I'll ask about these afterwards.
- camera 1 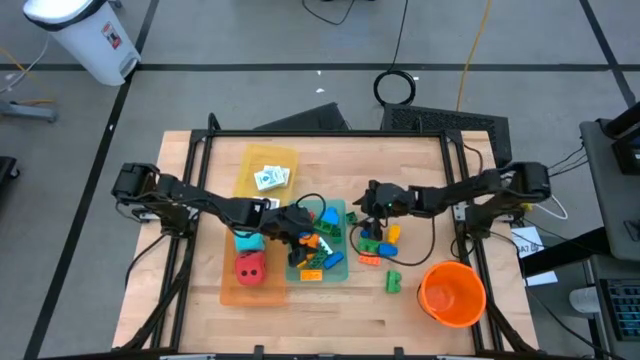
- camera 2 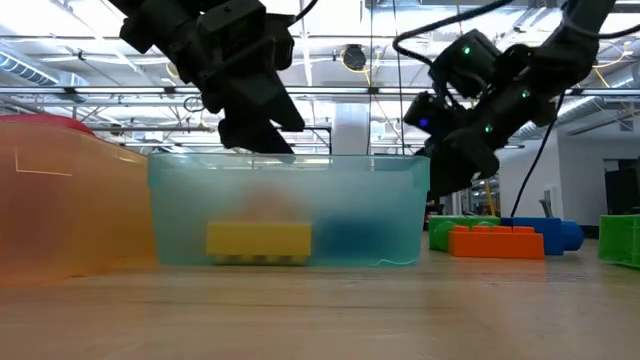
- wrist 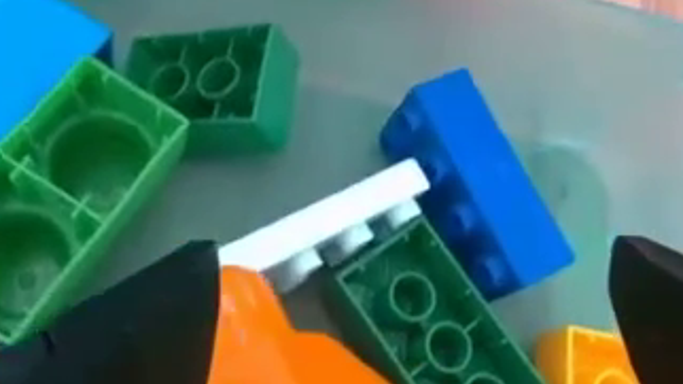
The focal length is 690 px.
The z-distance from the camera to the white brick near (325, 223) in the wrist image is 179 mm.
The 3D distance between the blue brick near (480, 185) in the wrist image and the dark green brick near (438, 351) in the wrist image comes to 47 mm.
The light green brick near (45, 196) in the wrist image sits 158 mm from the camera.
